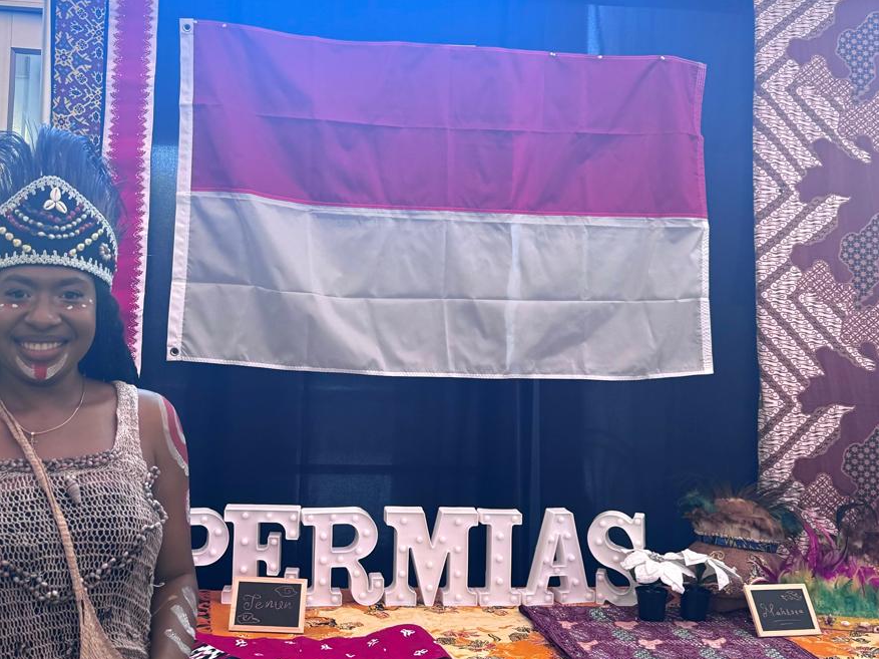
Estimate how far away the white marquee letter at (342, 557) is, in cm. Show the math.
Endpoints: (336, 507), (336, 606)
Physical size: about 26.8 cm
Size in the image = 606 - 507 = 99 px
Focal length: about 1110 px
Depth = focal length * physical size / size in the image = 1110 * 26.8 / 99 = 300.5 cm
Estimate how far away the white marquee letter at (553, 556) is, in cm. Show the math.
Endpoints: (557, 507), (557, 603)
Physical size: about 26.6 cm
Size in the image = 603 - 507 = 96 px
Depth = focal length * physical size / size in the image = 1110 * 26.6 / 96 = 307.6 cm
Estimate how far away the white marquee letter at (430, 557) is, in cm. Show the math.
Endpoints: (442, 506), (442, 606)
Physical size: about 27.3 cm
Size in the image = 606 - 506 = 100 px
Depth = focal length * physical size / size in the image = 1110 * 27.3 / 100 = 303.0 cm
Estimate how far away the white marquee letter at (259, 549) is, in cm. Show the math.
Endpoints: (234, 504), (234, 587)
Physical size: about 22.3 cm
Size in the image = 587 - 504 = 83 px
Depth = focal length * physical size / size in the image = 1110 * 22.3 / 83 = 298.2 cm
